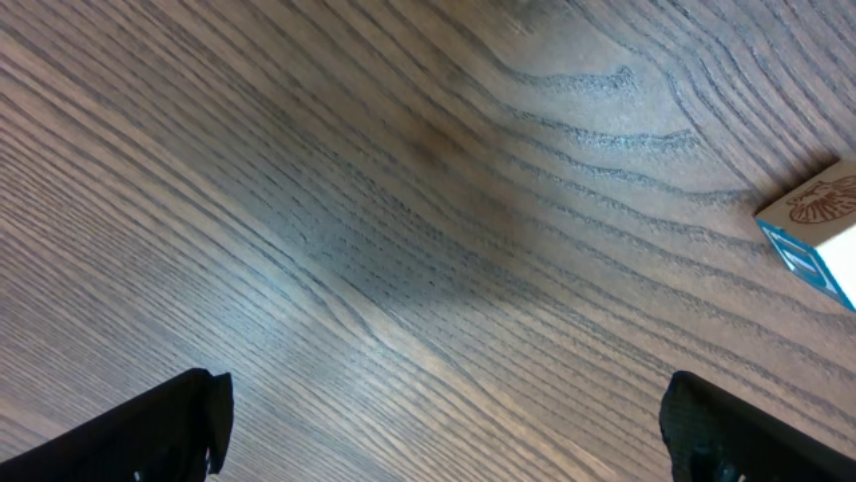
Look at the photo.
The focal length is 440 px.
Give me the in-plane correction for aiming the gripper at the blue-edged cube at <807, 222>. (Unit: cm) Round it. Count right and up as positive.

+11, +2

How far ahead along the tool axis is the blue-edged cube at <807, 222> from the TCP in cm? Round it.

5

